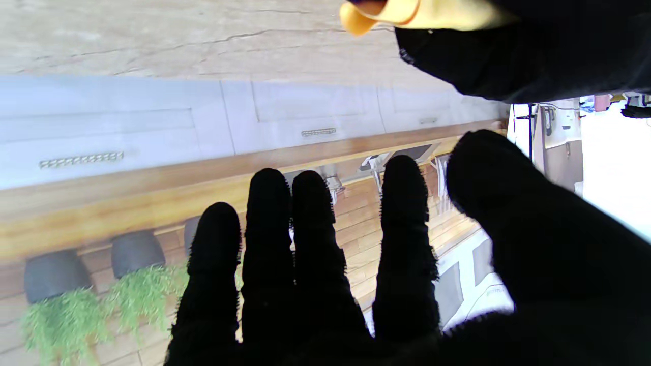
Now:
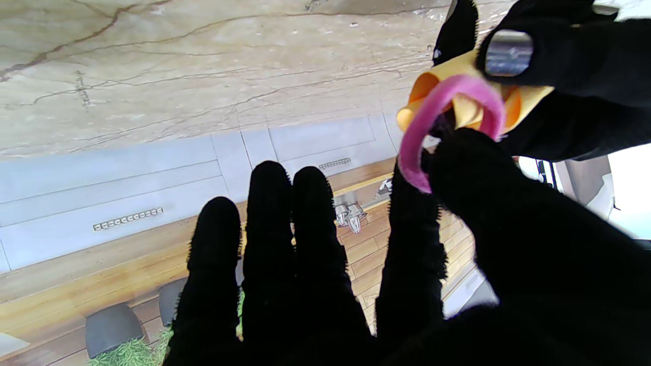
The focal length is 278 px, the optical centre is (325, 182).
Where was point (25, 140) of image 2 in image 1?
out of view
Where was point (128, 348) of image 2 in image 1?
[74, 296]
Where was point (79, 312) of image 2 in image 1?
[18, 254]
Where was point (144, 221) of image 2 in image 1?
[101, 165]
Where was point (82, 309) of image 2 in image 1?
[22, 251]
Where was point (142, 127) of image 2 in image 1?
[100, 53]
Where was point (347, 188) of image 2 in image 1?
[328, 160]
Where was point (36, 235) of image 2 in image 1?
out of view
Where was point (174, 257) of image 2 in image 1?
[133, 208]
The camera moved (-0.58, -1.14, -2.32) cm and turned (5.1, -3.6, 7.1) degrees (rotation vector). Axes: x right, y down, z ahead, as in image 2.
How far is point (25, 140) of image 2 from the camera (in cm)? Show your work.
Same point in image 1: out of view, so can't triangulate
Estimated depth ≈ 25.3 cm
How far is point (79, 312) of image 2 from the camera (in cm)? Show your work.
Same point in image 1: (18, 254)
Lens distortion: too large to triangulate
Estimated depth ≈ 33.0 cm
